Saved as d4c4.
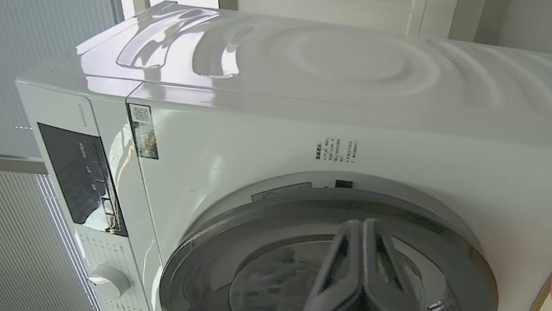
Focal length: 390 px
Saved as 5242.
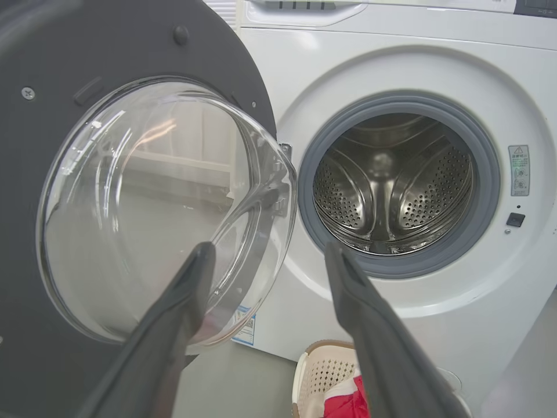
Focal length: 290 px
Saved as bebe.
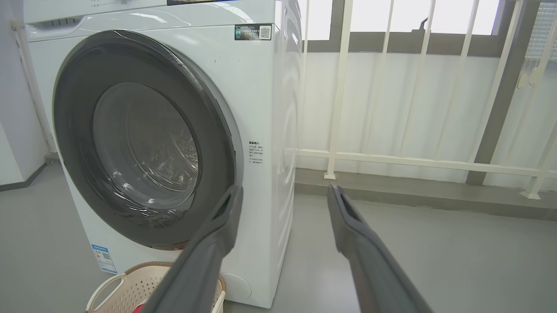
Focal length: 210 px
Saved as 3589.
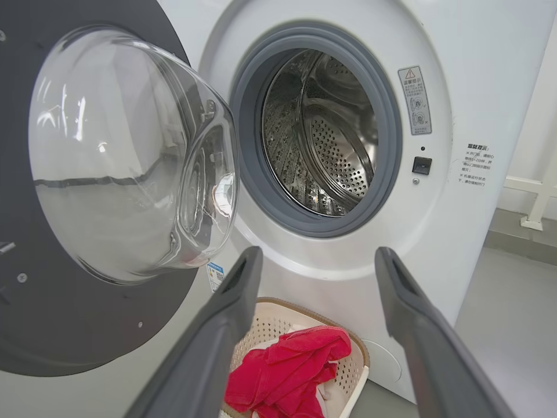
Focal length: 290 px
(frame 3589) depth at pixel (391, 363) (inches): 19.0
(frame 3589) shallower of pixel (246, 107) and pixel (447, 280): pixel (447, 280)
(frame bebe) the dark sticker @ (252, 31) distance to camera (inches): 14.4
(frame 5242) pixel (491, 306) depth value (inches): 19.7
